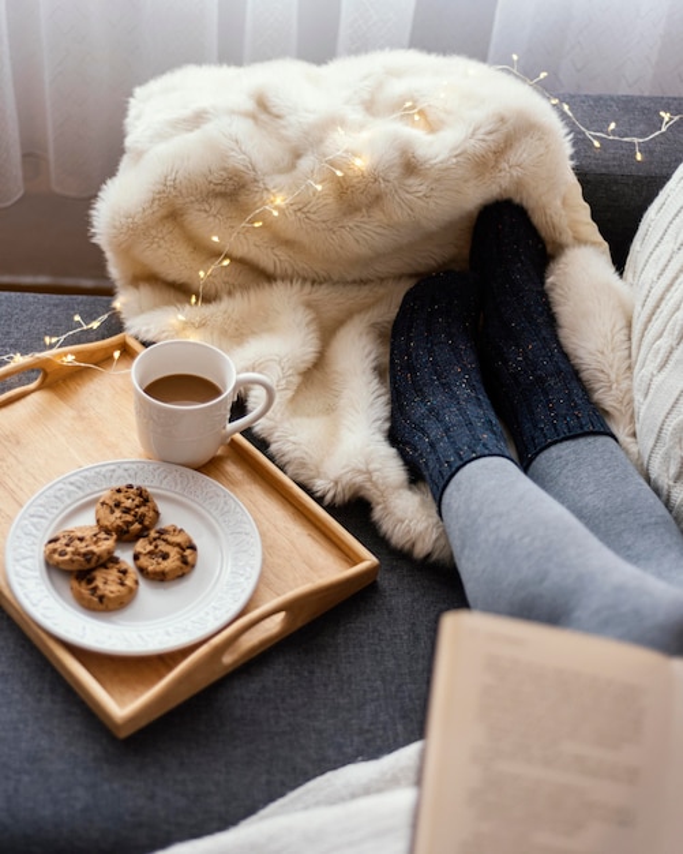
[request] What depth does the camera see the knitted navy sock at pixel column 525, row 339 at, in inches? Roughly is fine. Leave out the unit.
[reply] 55
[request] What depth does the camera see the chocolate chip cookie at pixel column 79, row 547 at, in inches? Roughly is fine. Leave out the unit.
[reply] 44
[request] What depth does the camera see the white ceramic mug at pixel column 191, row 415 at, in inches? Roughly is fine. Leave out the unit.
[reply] 46
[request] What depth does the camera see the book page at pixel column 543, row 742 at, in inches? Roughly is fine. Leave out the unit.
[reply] 33
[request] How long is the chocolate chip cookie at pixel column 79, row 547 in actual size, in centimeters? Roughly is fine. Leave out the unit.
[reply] 6
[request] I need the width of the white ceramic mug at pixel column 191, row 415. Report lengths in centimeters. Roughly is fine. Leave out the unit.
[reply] 12
